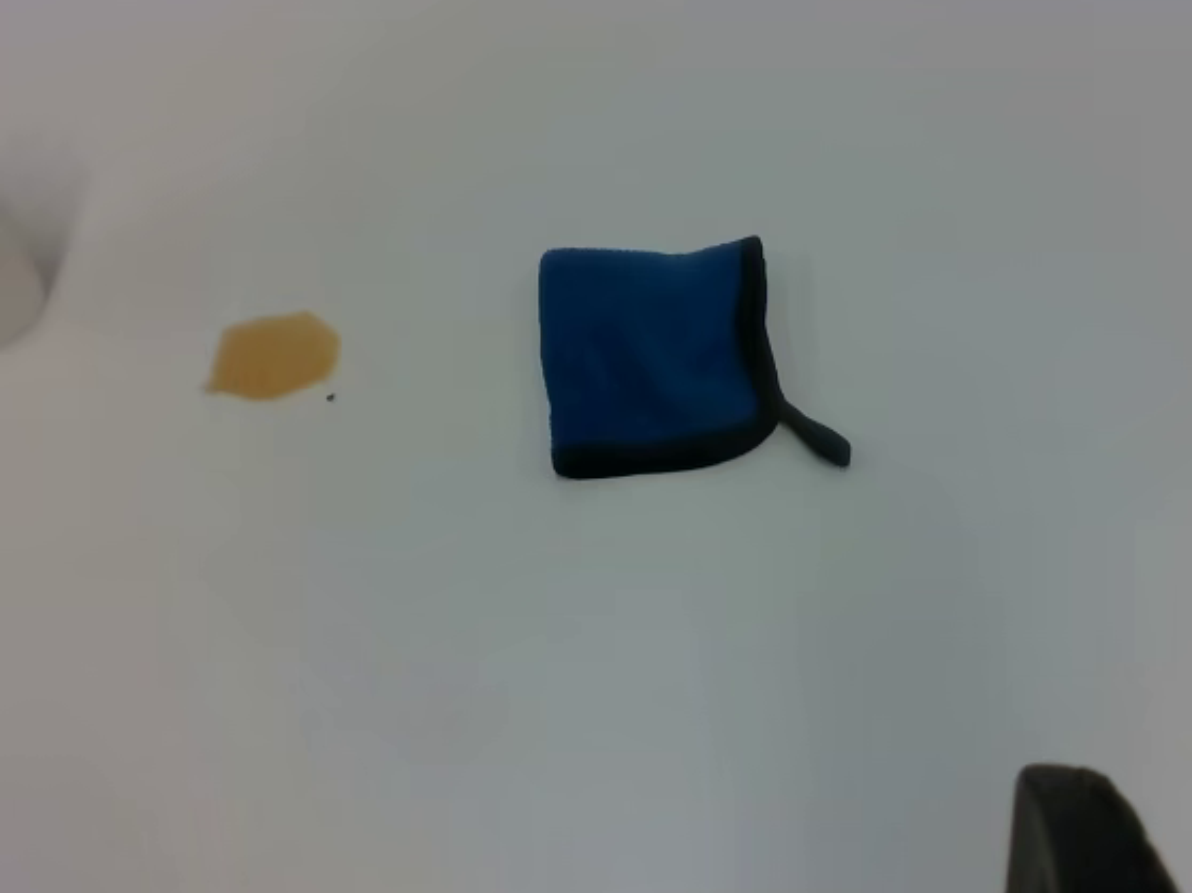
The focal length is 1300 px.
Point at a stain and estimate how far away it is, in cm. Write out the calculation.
Location: (272, 357)
Endpoints: (216, 355), (336, 355)
Span in the image = 336 - 216 = 120 px
True span ~ 5.6 cm
Distance = focal length * true span / span in the image = 1300 * 5.6 / 120 = 60.7 cm
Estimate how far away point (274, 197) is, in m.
0.66
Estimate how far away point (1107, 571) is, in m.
0.52
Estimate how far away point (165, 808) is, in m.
0.49
